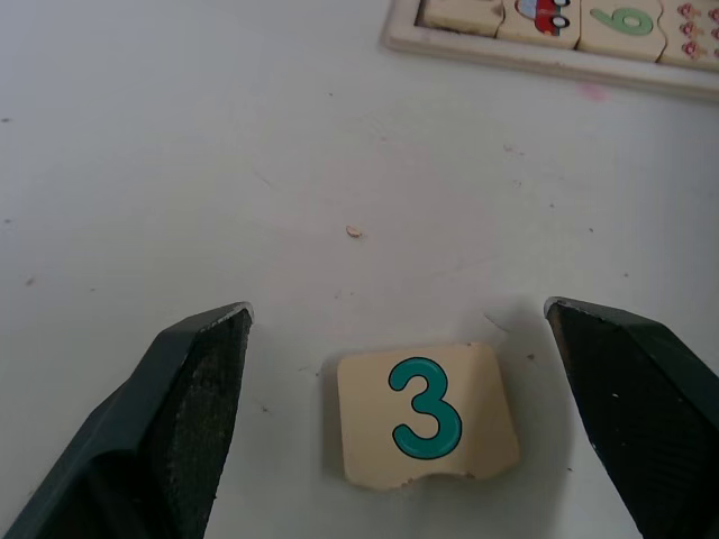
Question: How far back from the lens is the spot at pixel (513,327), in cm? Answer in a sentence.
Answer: The camera sees the spot at pixel (513,327) at a depth of 10.6 cm.

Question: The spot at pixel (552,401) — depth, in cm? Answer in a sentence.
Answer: The z-distance from the camera to the spot at pixel (552,401) is 9.7 cm.

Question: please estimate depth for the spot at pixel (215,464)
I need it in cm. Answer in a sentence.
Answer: The camera is separated from the spot at pixel (215,464) by 7.5 cm.

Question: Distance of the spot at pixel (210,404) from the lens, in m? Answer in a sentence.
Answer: In camera coordinates, the spot at pixel (210,404) has a depth of 0.075 m.

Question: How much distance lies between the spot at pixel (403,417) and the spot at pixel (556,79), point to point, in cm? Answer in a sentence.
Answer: The actual distance between the spot at pixel (403,417) and the spot at pixel (556,79) is close to 12.1 cm.

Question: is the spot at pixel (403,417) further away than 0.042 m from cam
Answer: Yes

